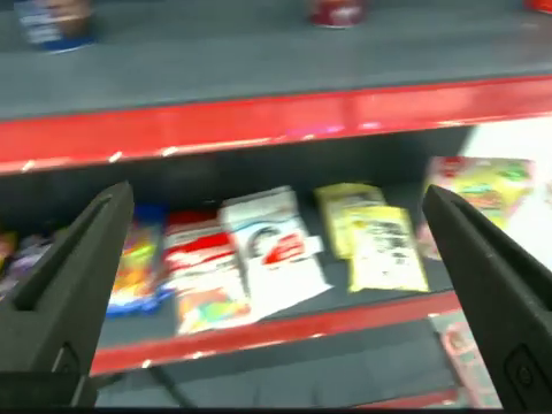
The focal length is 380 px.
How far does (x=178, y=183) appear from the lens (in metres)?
0.745

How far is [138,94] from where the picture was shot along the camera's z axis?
32.1 cm

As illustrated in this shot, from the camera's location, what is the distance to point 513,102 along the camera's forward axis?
1.206 feet

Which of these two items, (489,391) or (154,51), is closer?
(154,51)

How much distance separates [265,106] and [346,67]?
97mm

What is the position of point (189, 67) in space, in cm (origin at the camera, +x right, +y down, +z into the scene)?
(-8.5, -13.7, 36.5)

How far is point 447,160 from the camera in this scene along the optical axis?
25.36 inches

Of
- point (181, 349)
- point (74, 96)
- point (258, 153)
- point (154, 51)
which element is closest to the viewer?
point (74, 96)

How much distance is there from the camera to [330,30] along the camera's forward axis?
0.439 meters

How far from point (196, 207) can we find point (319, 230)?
0.862 ft

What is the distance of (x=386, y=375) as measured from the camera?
972 millimetres

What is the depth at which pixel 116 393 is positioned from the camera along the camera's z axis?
0.884m

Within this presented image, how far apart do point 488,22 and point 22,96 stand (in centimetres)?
50.8

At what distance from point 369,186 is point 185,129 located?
1.948ft

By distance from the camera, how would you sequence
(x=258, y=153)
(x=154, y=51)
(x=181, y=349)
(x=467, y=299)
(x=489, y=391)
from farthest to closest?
1. (x=489, y=391)
2. (x=258, y=153)
3. (x=181, y=349)
4. (x=154, y=51)
5. (x=467, y=299)

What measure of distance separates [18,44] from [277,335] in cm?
55.2

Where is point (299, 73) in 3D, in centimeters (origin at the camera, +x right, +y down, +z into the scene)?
(2.2, -12.5, 35.4)

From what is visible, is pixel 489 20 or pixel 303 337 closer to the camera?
pixel 489 20

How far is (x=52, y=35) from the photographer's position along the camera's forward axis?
37.7cm

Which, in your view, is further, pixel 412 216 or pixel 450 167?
pixel 412 216

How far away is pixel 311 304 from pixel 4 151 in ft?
1.643

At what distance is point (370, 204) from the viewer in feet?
2.605

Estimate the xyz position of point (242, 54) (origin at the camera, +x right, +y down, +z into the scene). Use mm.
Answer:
(-35, -156, 386)
